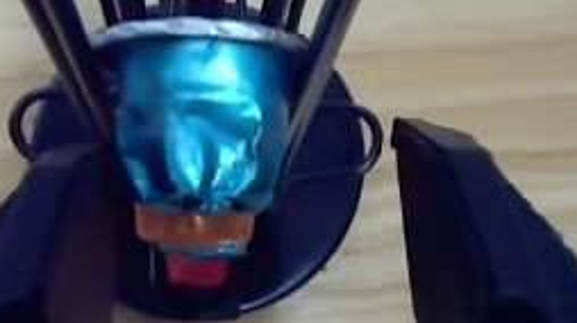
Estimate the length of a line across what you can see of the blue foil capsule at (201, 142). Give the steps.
True size ≈ 3.0 cm
Edges: (201, 17), (201, 214)
Apparent size = 214 − 17 = 197 px
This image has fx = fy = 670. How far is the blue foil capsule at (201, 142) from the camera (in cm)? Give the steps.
Depth = focal length × true size ÷ apparent size = 670 × 3.0 ÷ 197 = 10.2 cm
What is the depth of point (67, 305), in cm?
8.9
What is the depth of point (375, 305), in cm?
22.3
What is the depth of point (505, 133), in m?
0.242
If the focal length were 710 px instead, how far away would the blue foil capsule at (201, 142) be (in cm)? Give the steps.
Depth = focal length × true size ÷ apparent size = 710 × 3.0 ÷ 197 = 10.8 cm
